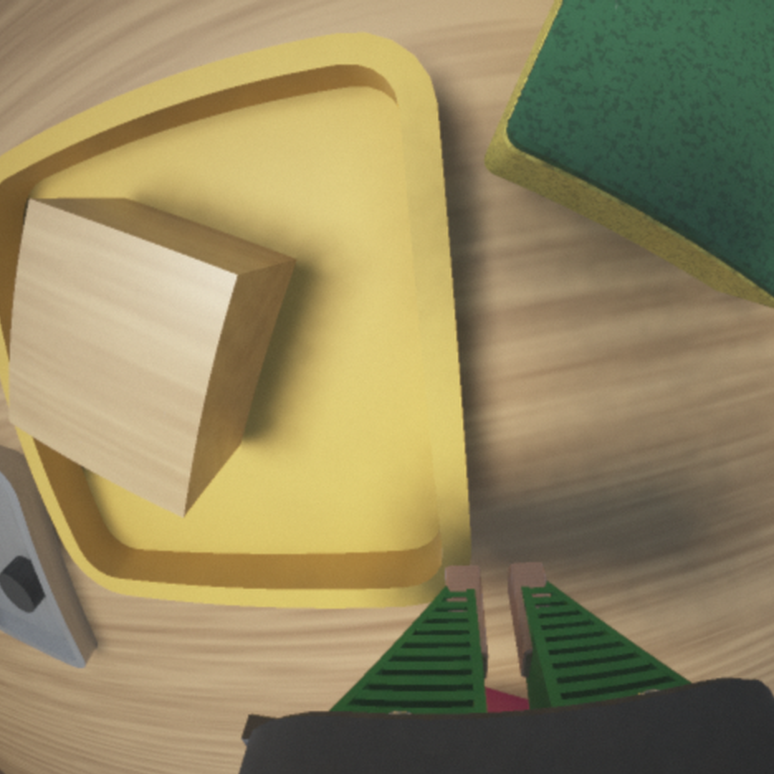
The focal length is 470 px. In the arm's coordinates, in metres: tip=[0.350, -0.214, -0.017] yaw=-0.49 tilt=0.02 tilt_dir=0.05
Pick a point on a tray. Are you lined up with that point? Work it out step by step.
Tray: pixel (333, 346)
Spot straight below the gripper: (484, 520)
Offset right in the image ≈ -0.036 m
Offset up in the image ≈ 0.051 m
Image right, in the arm's axes = (cos(yaw), sin(yaw)) = (cos(-0.49), sin(-0.49)) = (0.882, -0.471)
Image up, in the arm's axes = (-sin(yaw), cos(yaw)) = (0.471, 0.882)
Move = offset right × image right + offset up × image up = -0.036 × (0.882, -0.471) + 0.051 × (0.471, 0.882) = (-0.008, 0.062) m
Target = tip + move = (0.350, -0.214) + (-0.008, 0.062) = (0.342, -0.152) m
Length of the move = √((-0.008)² + 0.062²) = 0.063 m
Lined up (within 0.02 m)? 0.063 ≥ 0.02, so no
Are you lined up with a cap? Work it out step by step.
Cap: pixel (22, 584)
Spot straight below the gripper: (484, 520)
Offset right in the image ≈ -0.179 m
Offset up in the image ≈ -0.030 m
Image right, in the arm's axes = (cos(yaw), sin(yaw)) = (cos(-0.49), sin(-0.49)) = (0.882, -0.471)
Image up, in the arm's axes = (-sin(yaw), cos(yaw)) = (0.471, 0.882)
Move = offset right × image right + offset up × image up = -0.179 × (0.882, -0.471) + (-0.030) × (0.471, 0.882) = (-0.172, 0.058) m
Target = tip + move = (0.350, -0.214) + (-0.172, 0.058) = (0.178, -0.156) m
Length of the move = √((-0.172)² + 0.058²) = 0.182 m
Lined up (within 0.02 m)? 0.182 ≥ 0.02, so no
